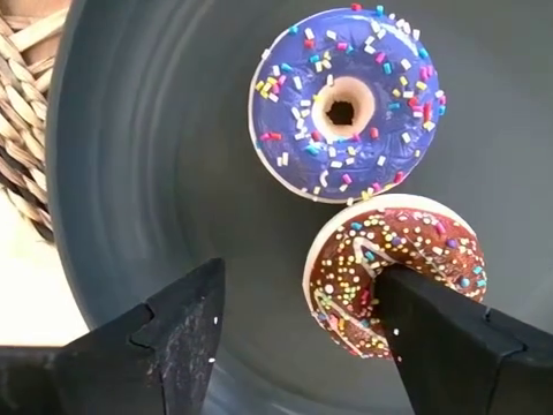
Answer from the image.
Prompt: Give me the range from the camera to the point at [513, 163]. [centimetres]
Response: 11.1 cm

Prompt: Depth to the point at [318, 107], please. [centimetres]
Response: 9.1 cm

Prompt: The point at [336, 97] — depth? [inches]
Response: 3.6 in

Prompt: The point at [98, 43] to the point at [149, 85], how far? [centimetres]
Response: 1.4 cm

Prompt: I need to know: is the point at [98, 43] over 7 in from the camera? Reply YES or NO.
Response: NO

